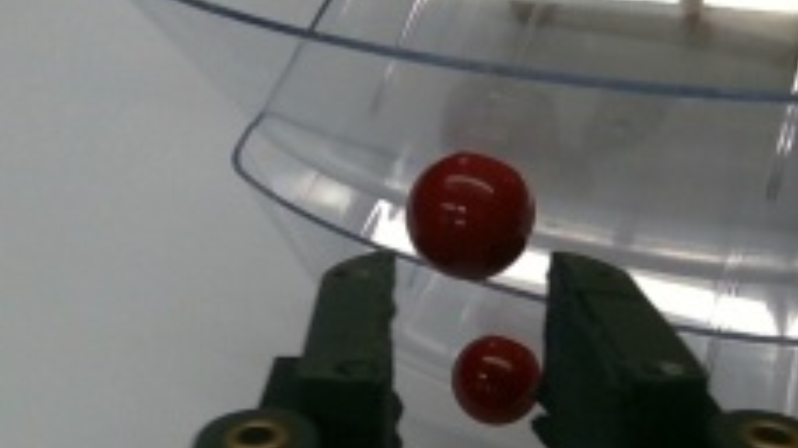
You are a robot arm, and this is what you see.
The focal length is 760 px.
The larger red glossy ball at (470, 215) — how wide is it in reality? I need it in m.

0.018 m

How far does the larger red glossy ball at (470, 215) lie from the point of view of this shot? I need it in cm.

10.5 cm

